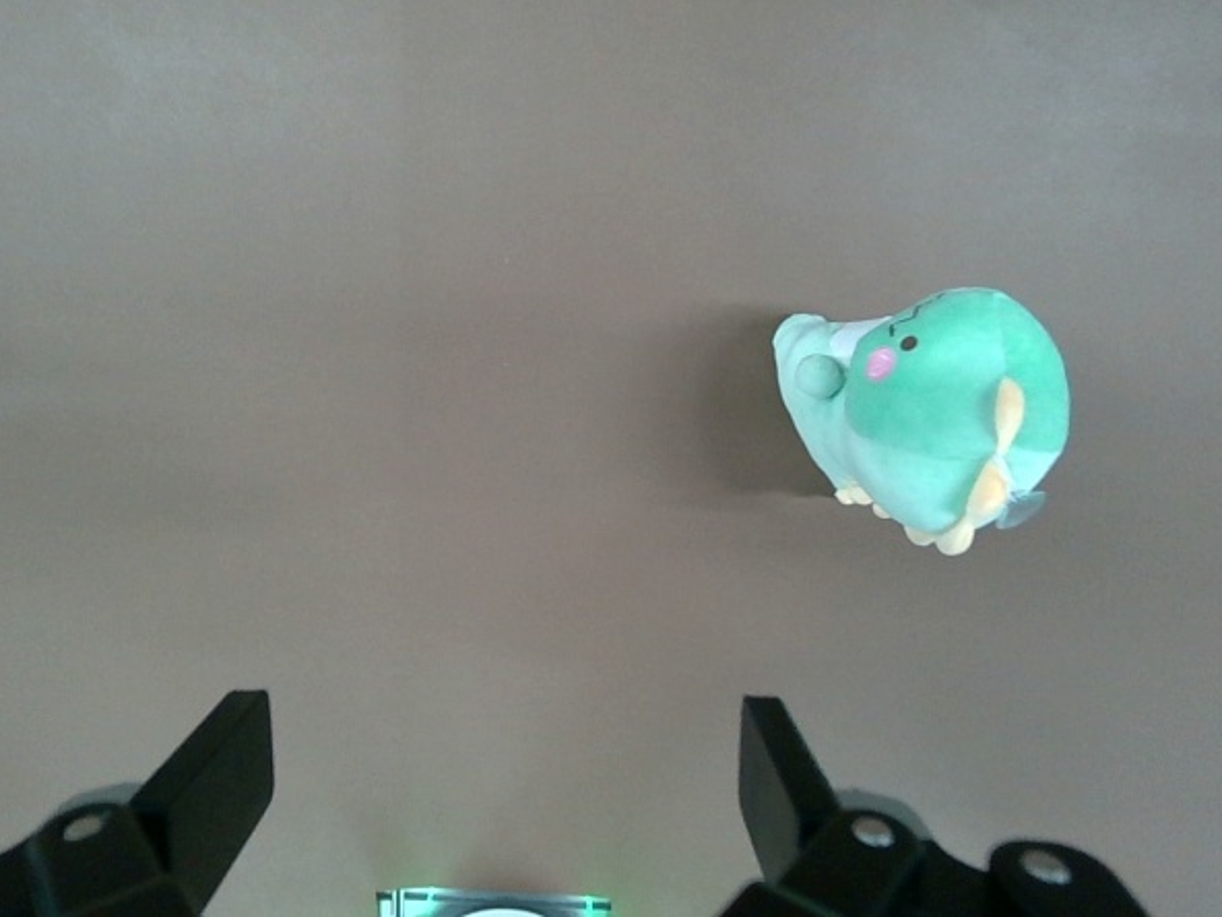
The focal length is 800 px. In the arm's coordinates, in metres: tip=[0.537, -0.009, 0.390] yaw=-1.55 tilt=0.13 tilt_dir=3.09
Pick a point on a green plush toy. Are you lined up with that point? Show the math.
Green plush toy: pixel (929, 409)
Going straight down, the gripper lands at: (549, 370)
Offset right in the image ≈ 0.184 m
Offset up in the image ≈ 0.010 m (as if seen from straight overhead; perspective puts the point's pixel below the landing spot)
Image right, in the arm's axes = (cos(yaw), sin(yaw)) = (cos(-1.55), sin(-1.55)) = (0.021, -1.000)
Image up, in the arm's axes = (-sin(yaw), cos(yaw)) = (1.000, 0.021)
Move = offset right · image right + offset up · image up = 0.184 · (0.021, -1.000) + 0.010 · (1.000, 0.021) = (0.014, -0.184) m
New position = tip + move = (0.537, -0.009) + (0.014, -0.184) = (0.551, -0.193) m
Distance to move = √(0.014² + (-0.184)²) = 0.185 m
Lined up (within 0.02 m)? 0.185 ≥ 0.02, so no
